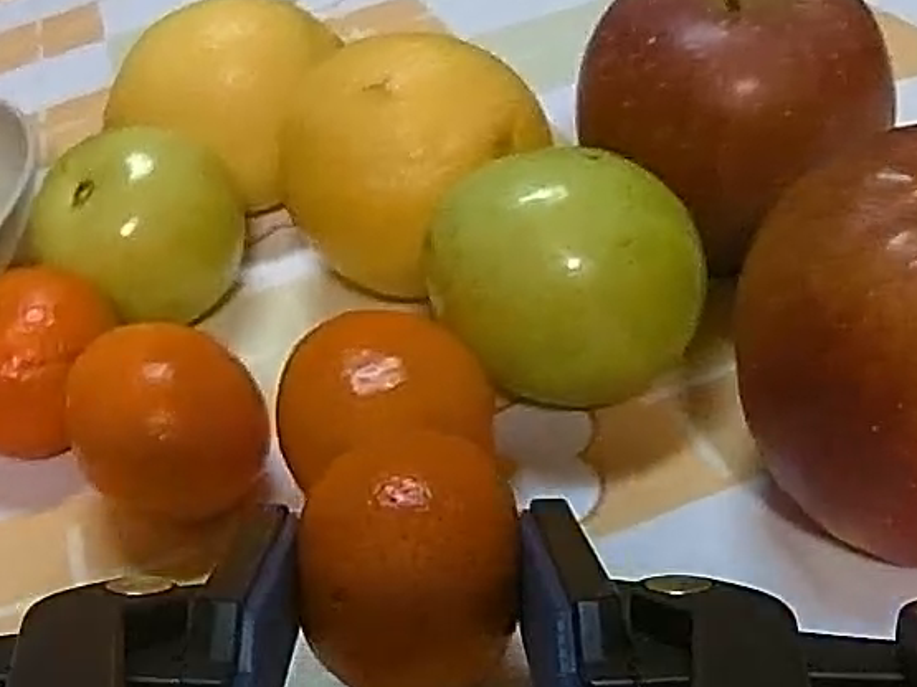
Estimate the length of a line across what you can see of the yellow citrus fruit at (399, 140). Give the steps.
Physical size ≈ 5.2 cm
Edges: (314, 243), (477, 48)
Size in the image = sqrt((477 - 314)^2 + (243 - 48)^2) = 254 px
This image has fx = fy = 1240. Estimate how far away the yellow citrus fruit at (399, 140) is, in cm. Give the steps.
Depth = focal length * physical size / size in the image = 1240 * 5.2 / 254 = 25.4 cm
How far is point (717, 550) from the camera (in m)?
0.187
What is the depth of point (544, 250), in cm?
20.4
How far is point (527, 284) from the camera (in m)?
0.203
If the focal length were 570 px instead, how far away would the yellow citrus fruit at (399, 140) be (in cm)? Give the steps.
Depth = focal length * physical size / size in the image = 570 * 5.2 / 254 = 11.7 cm
